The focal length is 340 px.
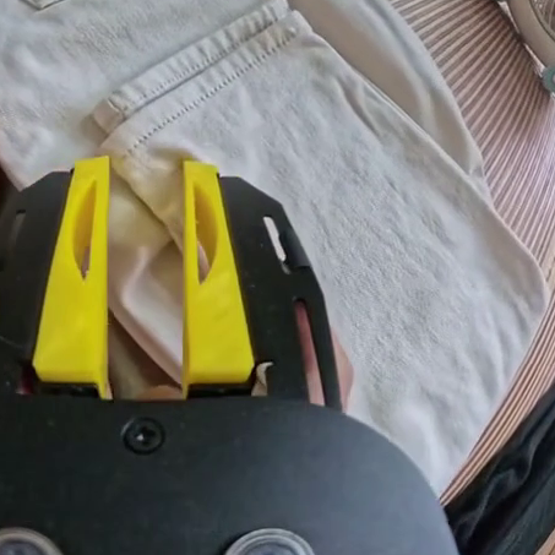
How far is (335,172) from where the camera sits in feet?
0.844

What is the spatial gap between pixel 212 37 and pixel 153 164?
11.9cm

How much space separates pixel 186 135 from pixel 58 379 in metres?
0.193

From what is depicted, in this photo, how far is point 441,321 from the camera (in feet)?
0.941

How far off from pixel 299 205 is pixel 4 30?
26.5 centimetres

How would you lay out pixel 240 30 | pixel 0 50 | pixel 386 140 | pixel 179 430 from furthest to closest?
pixel 386 140
pixel 240 30
pixel 0 50
pixel 179 430

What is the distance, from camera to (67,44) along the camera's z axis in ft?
0.567

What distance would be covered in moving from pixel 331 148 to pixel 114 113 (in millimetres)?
164

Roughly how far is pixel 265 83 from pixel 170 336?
7.65 inches

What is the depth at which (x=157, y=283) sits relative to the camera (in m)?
0.206

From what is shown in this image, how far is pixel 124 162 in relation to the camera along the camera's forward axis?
0.626 ft

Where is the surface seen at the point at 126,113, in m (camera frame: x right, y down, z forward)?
(-0.096, -0.107, 0.193)

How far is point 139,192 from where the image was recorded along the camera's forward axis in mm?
194

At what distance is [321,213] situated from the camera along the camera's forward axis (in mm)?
253

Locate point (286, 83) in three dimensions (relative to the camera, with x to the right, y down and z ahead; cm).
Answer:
(1.4, -14.7, 24.5)

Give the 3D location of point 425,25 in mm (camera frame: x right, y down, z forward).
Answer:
(211, -282, 347)

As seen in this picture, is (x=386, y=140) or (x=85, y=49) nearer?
(x=85, y=49)

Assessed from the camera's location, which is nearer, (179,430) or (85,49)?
(179,430)

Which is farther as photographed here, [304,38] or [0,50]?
[304,38]

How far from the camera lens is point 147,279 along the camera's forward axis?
0.203 meters

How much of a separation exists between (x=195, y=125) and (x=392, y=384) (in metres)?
0.241

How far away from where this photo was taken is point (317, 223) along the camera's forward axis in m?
0.252

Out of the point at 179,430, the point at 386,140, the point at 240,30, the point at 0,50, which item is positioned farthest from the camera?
the point at 386,140
